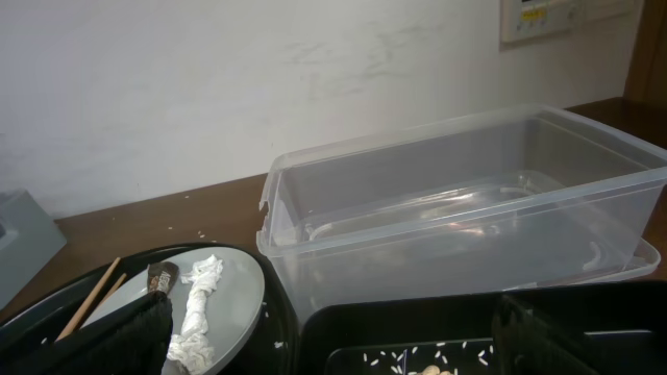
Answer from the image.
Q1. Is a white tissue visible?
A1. yes

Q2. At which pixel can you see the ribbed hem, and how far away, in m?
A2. I don't see a ribbed hem.

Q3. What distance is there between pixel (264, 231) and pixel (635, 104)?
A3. ~0.687 meters

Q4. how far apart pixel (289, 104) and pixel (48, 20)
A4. approx 0.374 meters

